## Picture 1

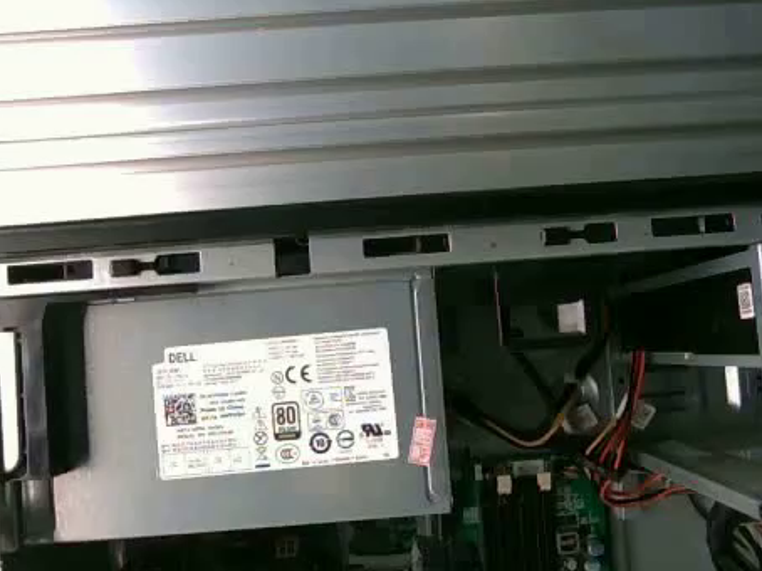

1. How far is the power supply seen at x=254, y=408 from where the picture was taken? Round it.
8 inches
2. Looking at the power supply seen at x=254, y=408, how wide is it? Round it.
3 inches
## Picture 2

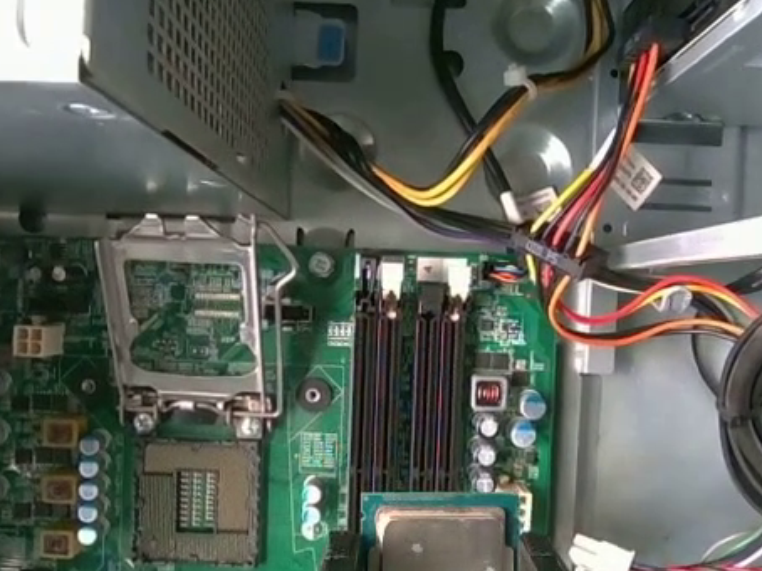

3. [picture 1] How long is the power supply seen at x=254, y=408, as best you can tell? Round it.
5 inches
